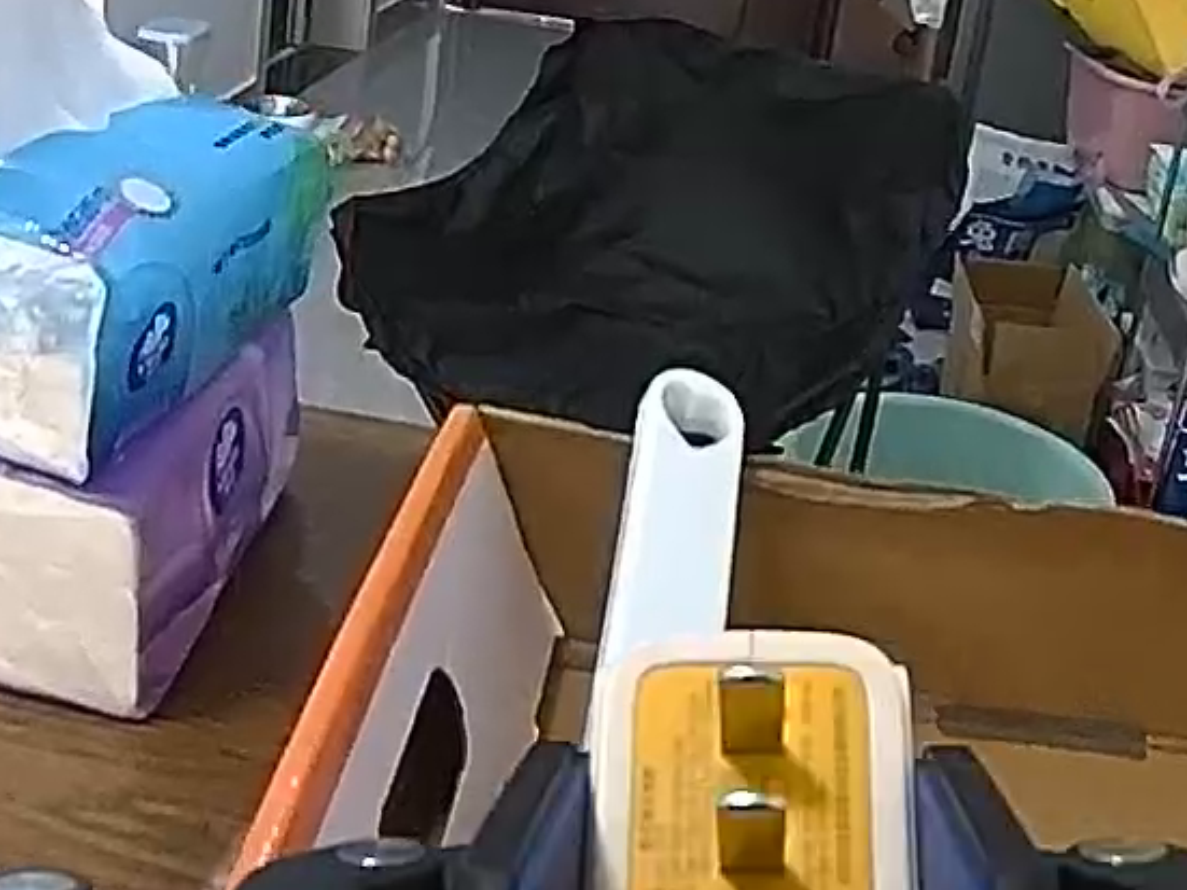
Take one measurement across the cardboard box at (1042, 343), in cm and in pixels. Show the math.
Physical size ≈ 23.9 cm
Edge pixels: (954, 308), (1112, 372)
Apparent size = √((1112 - 954)² + (372 - 308)²) = 170 px
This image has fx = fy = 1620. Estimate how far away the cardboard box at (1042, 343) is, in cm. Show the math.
Distance from the camera = focal length · physical size / apparent size = 1620 · 23.9 / 170 = 227.8 cm
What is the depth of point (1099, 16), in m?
2.565
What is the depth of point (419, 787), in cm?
30.7
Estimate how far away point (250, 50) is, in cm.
330.6
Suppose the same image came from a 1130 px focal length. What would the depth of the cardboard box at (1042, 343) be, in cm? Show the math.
Distance from the camera = focal length · physical size / apparent size = 1130 · 23.9 / 170 = 158.9 cm
